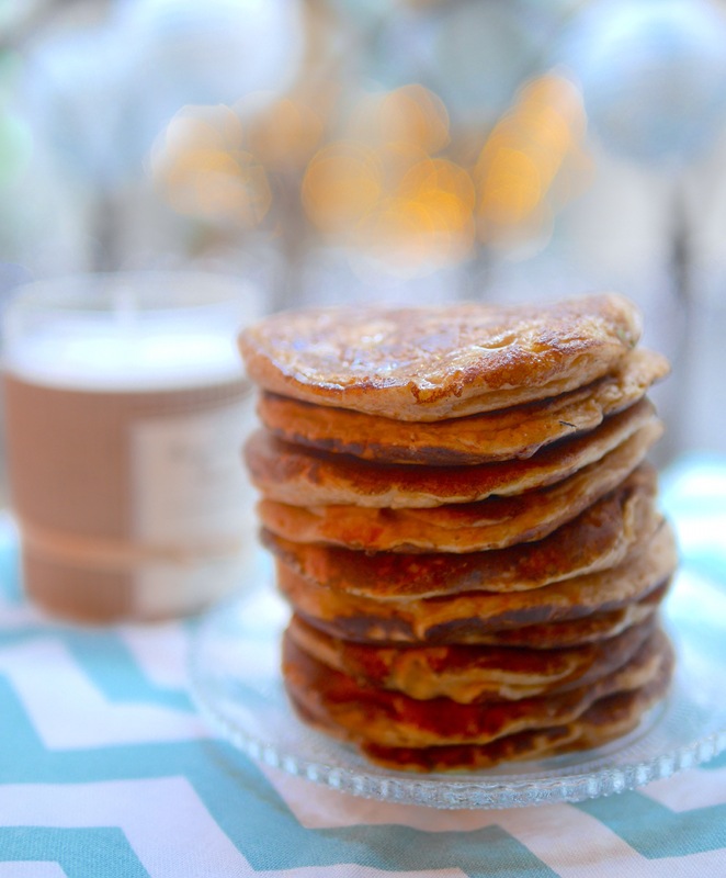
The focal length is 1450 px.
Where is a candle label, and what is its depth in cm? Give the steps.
Position in the image: (190, 477)
Endpoints: (172, 544), (208, 411)
Apparent span = √((208 − 172)² + (544 − 411)²) = 138 px
Physical span ≈ 4.4 cm
Distance from the camera = focal length × physical span / apparent span = 1450 × 4.4 / 138 = 46.2 cm
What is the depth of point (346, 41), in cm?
56.9
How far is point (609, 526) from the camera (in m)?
0.361
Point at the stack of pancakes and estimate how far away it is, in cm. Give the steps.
Position in the image: (464, 525)
Endpoints: (411, 311), (520, 758)
Apparent span = √((520 − 411)² + (758 − 311)²) = 460 px
Physical span ≈ 11.4 cm
Distance from the camera = focal length × physical span / apparent span = 1450 × 11.4 / 460 = 35.9 cm
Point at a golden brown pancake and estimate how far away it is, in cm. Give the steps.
Position in the image: (465, 431)
Endpoints: (271, 431), (666, 372)
Apparent span = √((666 − 271)² + (431 − 372)²) = 399 px
Physical span ≈ 9.7 cm
Distance from the camera = focal length × physical span / apparent span = 1450 × 9.7 / 399 = 35.3 cm
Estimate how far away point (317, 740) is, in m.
0.377
